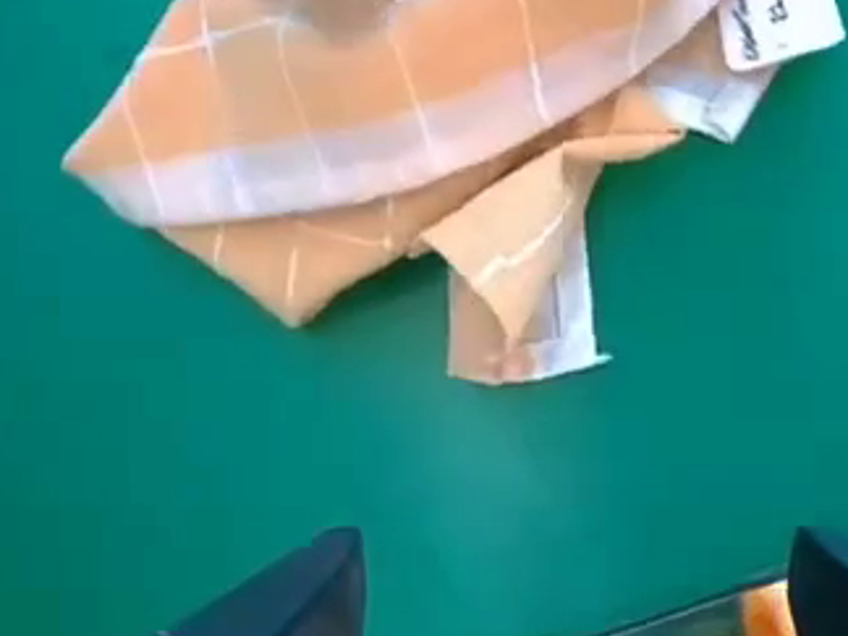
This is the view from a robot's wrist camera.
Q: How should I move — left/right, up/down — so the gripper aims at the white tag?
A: Right by 7.1 centimeters, up by 8.5 centimeters.
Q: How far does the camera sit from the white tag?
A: 26.6 centimeters.
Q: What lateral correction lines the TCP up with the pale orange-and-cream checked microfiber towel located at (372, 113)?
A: Left by 5.6 centimeters.
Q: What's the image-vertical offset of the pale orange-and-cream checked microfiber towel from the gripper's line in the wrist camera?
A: Up by 5.6 centimeters.
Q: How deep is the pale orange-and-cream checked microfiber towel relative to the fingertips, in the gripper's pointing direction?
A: 18.5 centimeters.
